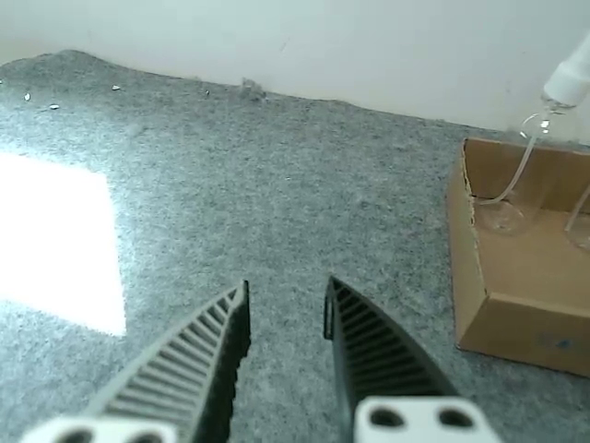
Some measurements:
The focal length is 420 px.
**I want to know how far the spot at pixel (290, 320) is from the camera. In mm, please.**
288 mm

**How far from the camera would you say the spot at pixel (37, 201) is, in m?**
0.366 m

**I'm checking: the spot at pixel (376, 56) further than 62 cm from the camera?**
no

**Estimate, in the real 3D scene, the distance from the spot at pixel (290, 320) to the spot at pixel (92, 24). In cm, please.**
50.7 cm

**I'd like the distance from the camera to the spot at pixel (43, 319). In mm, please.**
283 mm

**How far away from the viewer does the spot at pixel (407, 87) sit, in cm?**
50.8 cm

